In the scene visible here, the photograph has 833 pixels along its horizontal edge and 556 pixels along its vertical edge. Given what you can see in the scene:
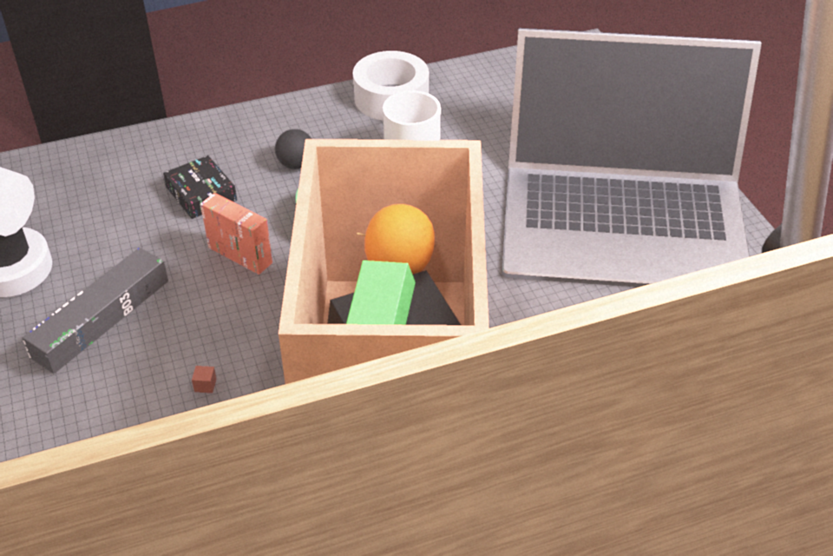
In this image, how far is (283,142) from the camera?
1.516 meters

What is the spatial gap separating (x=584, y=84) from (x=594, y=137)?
77 mm

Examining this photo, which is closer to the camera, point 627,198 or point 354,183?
point 354,183

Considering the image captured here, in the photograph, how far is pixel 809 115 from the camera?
1.038 metres

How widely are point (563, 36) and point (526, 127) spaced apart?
0.439 ft

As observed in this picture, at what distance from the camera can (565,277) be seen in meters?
1.383

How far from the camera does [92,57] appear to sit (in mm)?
2940

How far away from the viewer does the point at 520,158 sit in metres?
1.528

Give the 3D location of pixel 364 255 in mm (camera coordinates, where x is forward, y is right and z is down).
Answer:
(1356, -66, -28)

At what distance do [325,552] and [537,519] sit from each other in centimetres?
19.2

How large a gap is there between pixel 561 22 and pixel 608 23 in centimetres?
15.2

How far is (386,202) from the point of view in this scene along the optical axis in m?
1.294

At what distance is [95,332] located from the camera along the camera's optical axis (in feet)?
4.308

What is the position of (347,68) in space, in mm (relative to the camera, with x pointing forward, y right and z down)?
(3355, -213, -647)

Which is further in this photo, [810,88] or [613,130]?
[613,130]

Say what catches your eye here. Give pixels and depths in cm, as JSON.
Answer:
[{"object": "cube", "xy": [204, 379], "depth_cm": 125.0}, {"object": "box", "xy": [198, 184], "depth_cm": 148.6}]

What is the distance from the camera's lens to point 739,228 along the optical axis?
1446 mm

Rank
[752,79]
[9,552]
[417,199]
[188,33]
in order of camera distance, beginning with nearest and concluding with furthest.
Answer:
1. [9,552]
2. [417,199]
3. [752,79]
4. [188,33]
